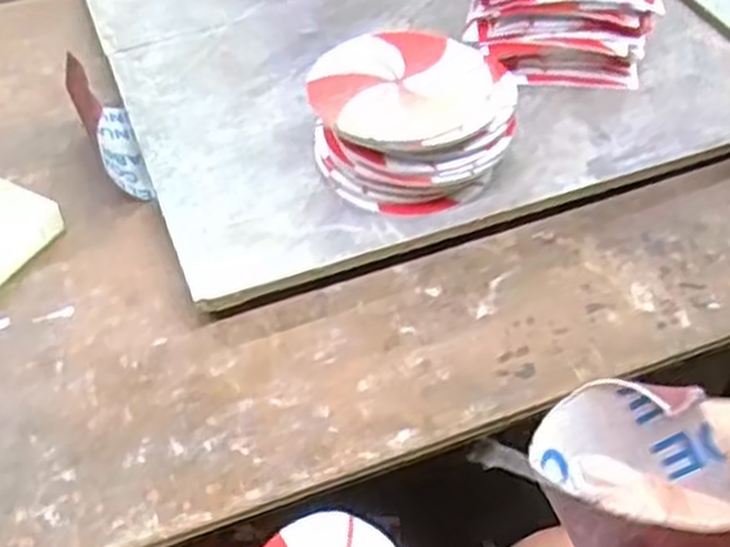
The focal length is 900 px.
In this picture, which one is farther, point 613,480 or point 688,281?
point 688,281

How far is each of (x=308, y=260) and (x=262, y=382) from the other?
0.07 metres

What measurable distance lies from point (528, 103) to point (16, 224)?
32.5 cm

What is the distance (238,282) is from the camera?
48.3cm

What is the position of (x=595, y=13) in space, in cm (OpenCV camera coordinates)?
(14.3, -16.1, 56.5)

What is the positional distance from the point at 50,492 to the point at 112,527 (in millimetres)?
37

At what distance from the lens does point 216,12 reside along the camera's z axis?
0.67 metres

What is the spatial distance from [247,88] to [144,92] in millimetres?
68

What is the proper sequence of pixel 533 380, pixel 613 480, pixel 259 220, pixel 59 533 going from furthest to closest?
pixel 259 220
pixel 533 380
pixel 59 533
pixel 613 480

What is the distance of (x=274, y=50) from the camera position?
63.7 cm

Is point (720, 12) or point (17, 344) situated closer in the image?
point (17, 344)

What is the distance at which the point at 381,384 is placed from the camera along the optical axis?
0.46 m

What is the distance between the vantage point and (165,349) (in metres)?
0.48

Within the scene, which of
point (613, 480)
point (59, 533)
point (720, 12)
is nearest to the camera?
point (613, 480)

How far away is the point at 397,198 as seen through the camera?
0.51 m

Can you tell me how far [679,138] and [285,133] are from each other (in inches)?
9.47

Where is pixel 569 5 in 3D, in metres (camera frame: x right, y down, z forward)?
(0.127, -0.166, 0.567)

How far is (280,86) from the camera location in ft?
1.98

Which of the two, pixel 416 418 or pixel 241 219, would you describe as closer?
pixel 416 418

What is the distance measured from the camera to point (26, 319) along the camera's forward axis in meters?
0.49

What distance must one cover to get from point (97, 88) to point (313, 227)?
0.22 m

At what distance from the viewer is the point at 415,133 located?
475 millimetres

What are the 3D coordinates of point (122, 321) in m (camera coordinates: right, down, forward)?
(-0.132, 0.026, 0.493)
